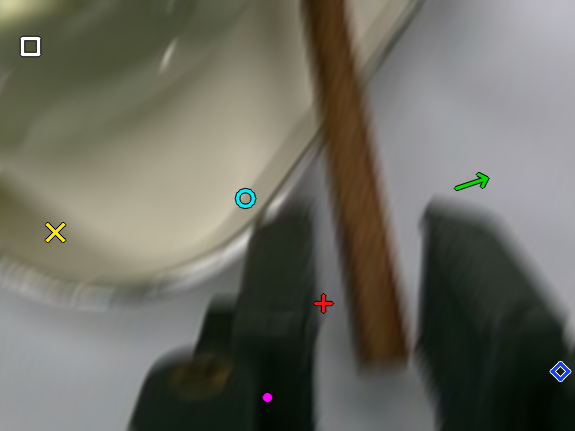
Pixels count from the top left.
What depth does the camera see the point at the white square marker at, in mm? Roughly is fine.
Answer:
67 mm.
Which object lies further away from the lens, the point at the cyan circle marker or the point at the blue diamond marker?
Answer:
The point at the cyan circle marker.
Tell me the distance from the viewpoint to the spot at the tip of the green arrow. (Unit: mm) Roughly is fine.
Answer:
132 mm.
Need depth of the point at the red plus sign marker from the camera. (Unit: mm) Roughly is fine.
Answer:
122 mm.
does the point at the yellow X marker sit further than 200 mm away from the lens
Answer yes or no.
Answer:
No.
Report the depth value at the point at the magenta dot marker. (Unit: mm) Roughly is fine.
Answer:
72 mm.
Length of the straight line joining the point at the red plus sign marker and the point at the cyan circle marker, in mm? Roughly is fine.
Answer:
23 mm.
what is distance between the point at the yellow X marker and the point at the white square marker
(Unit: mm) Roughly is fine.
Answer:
60 mm.
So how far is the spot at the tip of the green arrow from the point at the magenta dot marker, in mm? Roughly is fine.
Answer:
76 mm.
